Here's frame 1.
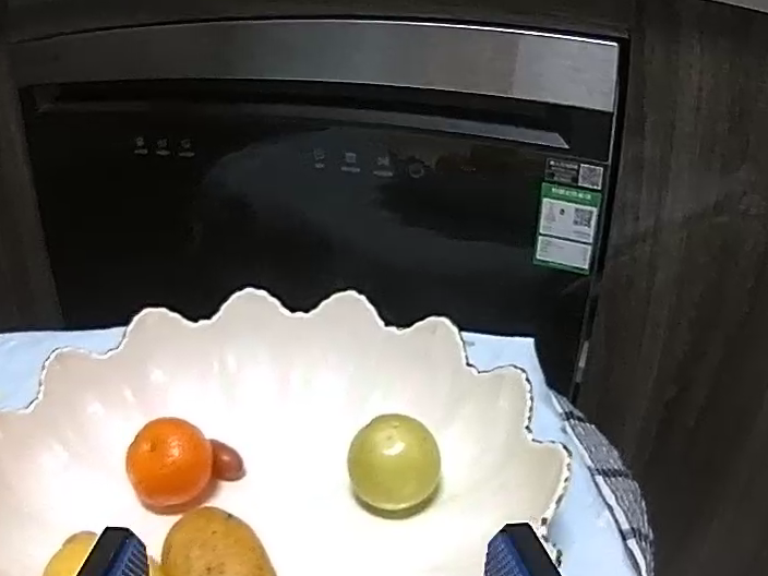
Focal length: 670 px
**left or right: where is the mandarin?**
Left.

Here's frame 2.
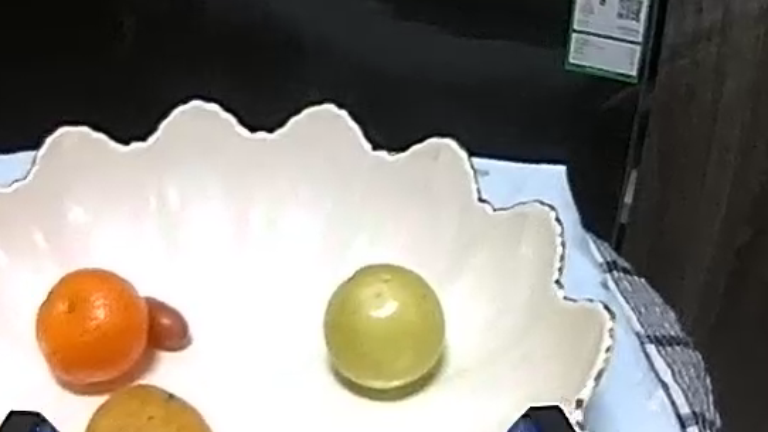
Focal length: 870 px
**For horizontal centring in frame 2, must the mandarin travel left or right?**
Right.

